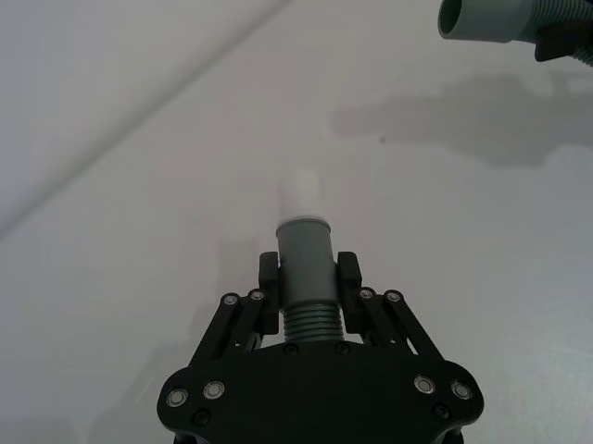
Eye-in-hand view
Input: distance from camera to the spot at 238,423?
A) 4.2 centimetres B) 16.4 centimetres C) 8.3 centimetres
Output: C
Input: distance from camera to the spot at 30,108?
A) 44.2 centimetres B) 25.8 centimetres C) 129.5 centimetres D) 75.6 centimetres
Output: B
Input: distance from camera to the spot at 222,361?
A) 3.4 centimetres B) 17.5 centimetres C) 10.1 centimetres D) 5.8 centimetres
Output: C
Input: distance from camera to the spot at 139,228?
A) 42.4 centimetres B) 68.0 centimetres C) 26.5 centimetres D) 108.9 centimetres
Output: C
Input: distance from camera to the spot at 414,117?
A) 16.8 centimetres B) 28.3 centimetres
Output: B
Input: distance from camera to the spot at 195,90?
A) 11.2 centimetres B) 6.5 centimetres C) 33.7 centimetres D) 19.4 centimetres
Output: C
